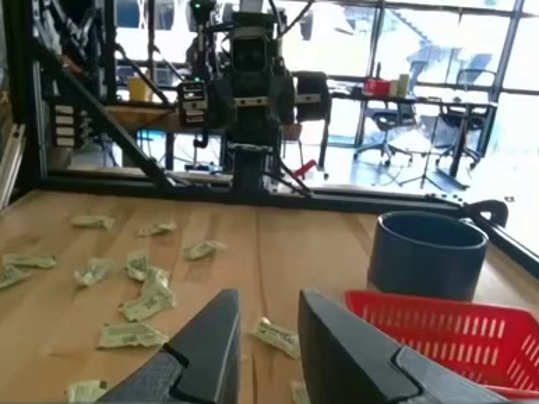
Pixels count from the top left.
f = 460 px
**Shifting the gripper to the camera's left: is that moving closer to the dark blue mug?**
No

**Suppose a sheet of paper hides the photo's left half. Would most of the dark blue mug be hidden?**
No

